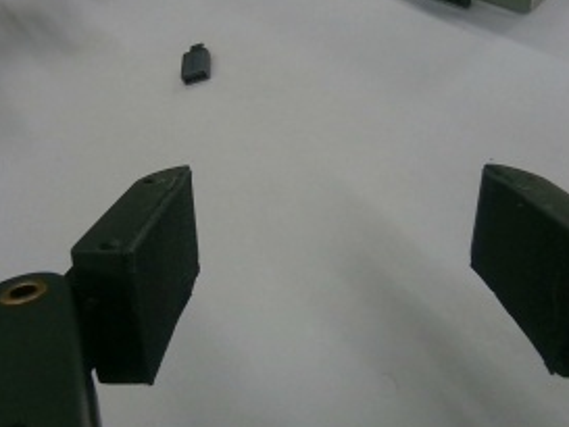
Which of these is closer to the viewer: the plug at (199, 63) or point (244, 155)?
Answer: point (244, 155)
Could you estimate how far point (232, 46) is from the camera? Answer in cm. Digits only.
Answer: 24.7
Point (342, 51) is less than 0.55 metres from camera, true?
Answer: Yes.
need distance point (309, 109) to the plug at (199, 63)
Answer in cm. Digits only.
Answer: 7.0
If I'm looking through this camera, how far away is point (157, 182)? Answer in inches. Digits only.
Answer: 3.7
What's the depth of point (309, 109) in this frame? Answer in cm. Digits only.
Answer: 20.5
